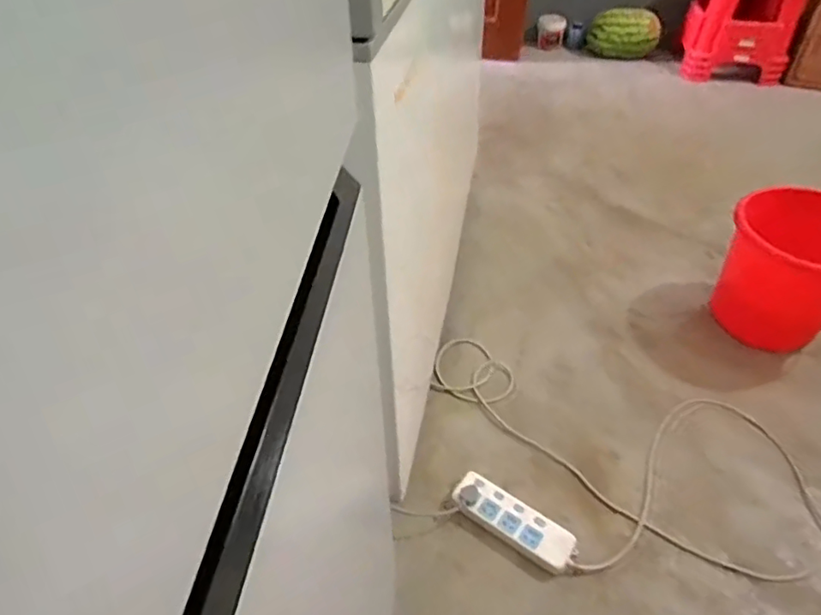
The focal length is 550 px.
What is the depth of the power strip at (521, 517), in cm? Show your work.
Opposite edges: (457, 484), (572, 560)
Real size ≈ 24.8 cm
Size in pixels = √((572 - 457)² + (560 - 484)²) = 138 px
Depth = focal length · real size / size in pixels = 550 · 24.8 / 138 = 98.8 cm
